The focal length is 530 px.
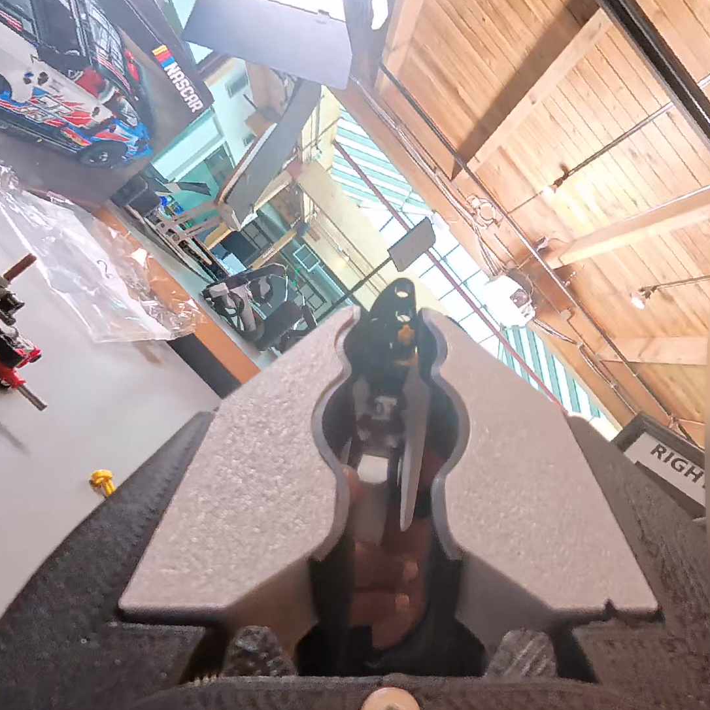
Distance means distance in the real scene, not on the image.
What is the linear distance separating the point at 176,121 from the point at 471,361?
68.8cm

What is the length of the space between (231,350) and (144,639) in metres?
0.684

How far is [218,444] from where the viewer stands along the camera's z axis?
0.090m

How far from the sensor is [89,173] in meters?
0.650

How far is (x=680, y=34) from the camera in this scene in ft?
8.810

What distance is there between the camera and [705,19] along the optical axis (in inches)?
99.51

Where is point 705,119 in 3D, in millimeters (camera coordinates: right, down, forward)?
(1688, -1116, 2406)

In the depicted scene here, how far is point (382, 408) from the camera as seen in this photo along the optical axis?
17.1 centimetres

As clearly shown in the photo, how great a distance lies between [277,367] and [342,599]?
4.7 cm

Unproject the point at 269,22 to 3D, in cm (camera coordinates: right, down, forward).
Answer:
(-9.6, -39.4, 64.5)

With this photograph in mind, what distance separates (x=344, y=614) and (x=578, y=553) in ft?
0.605

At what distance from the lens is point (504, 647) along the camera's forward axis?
5.8cm

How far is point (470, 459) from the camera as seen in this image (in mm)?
84

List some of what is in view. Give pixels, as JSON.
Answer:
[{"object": "emptied clear plastic bag", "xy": [72, 258]}, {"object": "small yellow pin", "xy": [101, 479]}]

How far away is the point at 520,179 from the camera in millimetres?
4839
